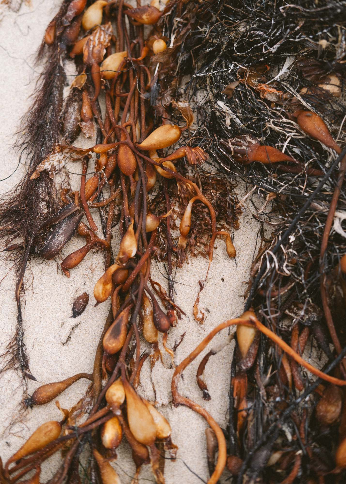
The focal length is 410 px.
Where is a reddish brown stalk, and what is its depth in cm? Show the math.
Location: (83, 194)
Opposite edges: (83, 157), (94, 231)
Size in pixels = sqrt((94 - 83)**2 + (231 - 157)**2) = 75 px
Physical size ~ 9.0 cm
Depth = focal length * physical size / size in pixels = 410 * 9.0 / 75 = 49.2 cm
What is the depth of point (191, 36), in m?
0.53
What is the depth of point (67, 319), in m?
0.47
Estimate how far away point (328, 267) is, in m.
0.43
